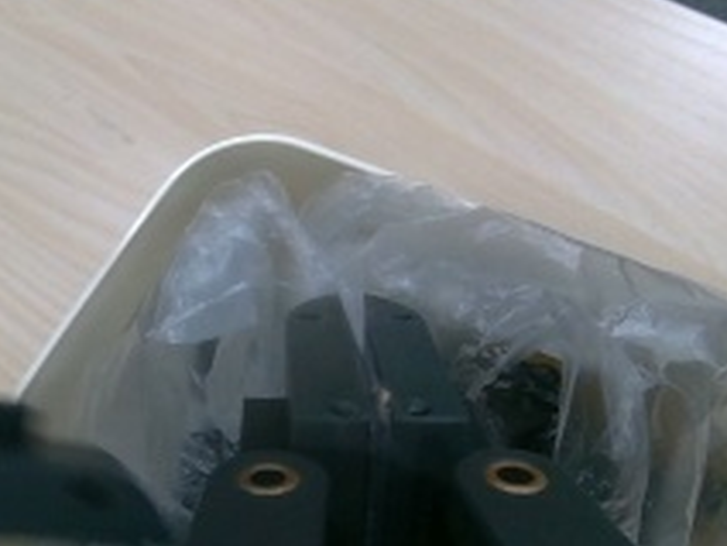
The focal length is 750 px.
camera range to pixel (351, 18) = 0.385 m
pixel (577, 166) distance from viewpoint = 0.344 m
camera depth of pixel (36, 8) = 0.398 m
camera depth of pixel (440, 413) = 0.080 m
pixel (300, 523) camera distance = 0.062 m
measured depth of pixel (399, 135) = 0.354 m
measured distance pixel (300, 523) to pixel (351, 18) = 0.356 m
